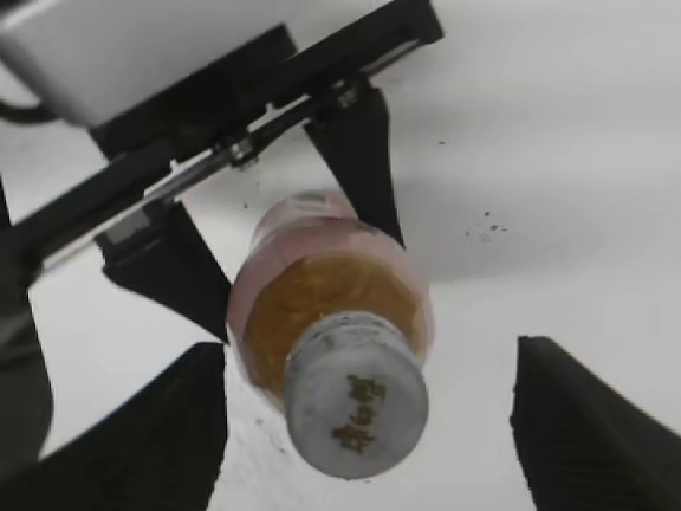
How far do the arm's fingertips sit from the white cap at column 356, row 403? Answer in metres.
The white cap at column 356, row 403 is 0.006 metres away.
